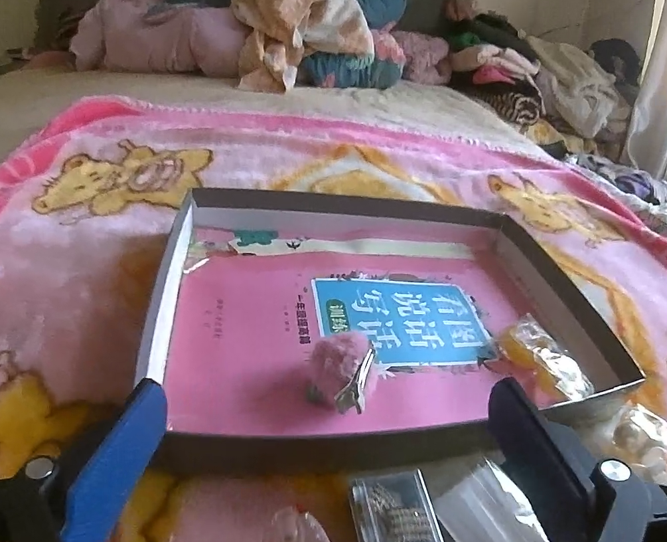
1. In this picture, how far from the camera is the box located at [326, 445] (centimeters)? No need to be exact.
approximately 16 centimeters
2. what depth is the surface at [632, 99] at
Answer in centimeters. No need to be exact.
approximately 138 centimeters
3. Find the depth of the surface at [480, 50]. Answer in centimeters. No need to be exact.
approximately 140 centimeters
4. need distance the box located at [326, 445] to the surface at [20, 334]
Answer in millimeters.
approximately 206 millimeters
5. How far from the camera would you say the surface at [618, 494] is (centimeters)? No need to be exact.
approximately 5 centimeters
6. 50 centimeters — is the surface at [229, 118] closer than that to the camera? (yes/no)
no
